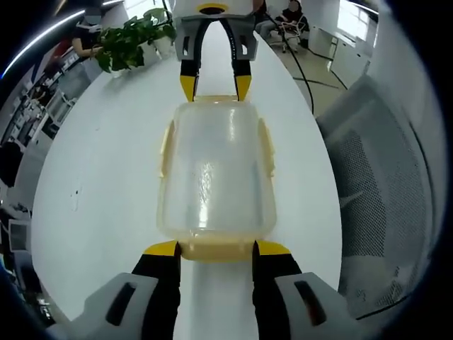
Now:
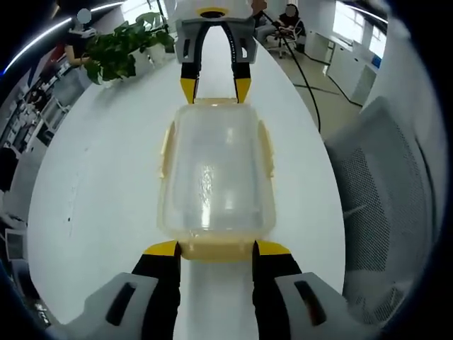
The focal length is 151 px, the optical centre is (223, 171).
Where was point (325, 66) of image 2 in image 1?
[329, 62]
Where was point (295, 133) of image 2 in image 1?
[288, 111]
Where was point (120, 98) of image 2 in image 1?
[129, 85]
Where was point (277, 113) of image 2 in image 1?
[273, 95]
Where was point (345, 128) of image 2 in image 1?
[334, 106]
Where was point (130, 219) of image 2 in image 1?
[138, 183]
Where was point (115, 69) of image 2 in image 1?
[124, 59]
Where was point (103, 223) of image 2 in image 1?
[111, 190]
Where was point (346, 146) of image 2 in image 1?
[336, 122]
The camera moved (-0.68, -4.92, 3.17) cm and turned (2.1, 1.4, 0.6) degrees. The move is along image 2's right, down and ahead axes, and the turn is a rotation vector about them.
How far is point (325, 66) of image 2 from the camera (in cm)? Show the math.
In image 1: (329, 62)
Lens distortion: too large to triangulate
Depth by eye ≈ 202.8 cm
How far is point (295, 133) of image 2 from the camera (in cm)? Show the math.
In image 1: (288, 111)
Lens distortion: too large to triangulate
Depth by eye ≈ 26.7 cm
